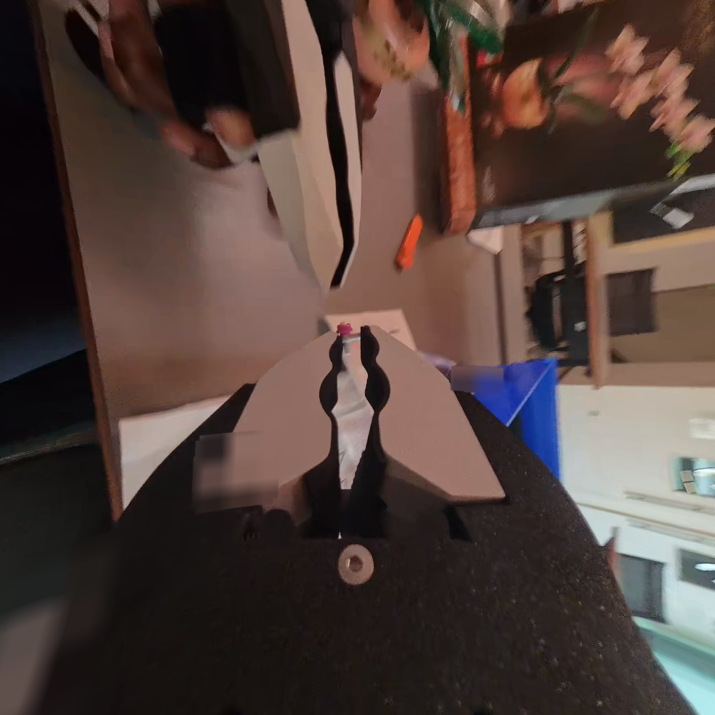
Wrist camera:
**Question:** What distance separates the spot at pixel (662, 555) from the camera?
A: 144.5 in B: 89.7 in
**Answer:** A

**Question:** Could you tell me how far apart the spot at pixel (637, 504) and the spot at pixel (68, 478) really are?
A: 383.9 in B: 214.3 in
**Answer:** B

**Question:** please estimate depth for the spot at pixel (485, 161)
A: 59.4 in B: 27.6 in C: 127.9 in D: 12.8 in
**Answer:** D

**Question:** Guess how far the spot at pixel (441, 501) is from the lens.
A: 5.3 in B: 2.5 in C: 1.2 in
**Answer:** B

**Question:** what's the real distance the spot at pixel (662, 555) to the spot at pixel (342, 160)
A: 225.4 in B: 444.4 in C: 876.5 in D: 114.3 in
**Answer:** A

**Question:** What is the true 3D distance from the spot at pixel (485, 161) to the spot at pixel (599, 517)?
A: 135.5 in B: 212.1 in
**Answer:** B

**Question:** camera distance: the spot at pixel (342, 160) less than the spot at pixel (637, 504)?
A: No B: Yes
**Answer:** B

